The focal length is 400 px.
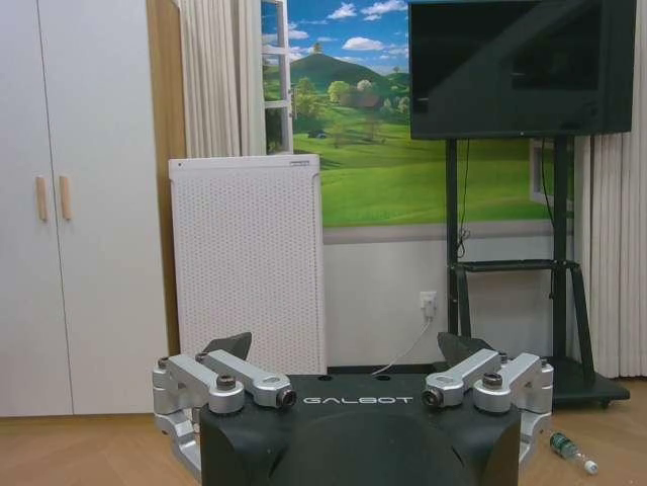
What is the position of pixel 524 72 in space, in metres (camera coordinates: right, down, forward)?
(0.842, -0.753, 1.686)

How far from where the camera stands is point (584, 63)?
1687 millimetres

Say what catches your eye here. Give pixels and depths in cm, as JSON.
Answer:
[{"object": "bottle", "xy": [572, 452], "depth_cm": 131.1}]

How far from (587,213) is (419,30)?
1132mm

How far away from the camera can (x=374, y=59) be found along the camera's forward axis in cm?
193.0

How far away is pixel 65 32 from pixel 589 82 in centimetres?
211.3

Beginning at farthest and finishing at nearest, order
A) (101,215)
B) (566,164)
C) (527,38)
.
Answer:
(566,164)
(527,38)
(101,215)

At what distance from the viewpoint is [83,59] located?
1465 millimetres

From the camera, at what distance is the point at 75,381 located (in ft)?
5.142

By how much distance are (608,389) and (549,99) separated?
4.055 ft

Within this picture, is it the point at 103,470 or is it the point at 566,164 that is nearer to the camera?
the point at 103,470

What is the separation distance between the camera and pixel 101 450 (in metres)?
1.451

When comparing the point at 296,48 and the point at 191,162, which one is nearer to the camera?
the point at 191,162

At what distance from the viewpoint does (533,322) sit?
2023 mm

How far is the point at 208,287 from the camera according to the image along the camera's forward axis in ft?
4.928

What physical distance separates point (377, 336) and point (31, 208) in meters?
1.612

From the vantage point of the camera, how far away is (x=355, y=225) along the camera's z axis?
199.9 cm

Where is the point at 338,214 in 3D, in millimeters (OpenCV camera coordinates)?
(58, -174, 1997)
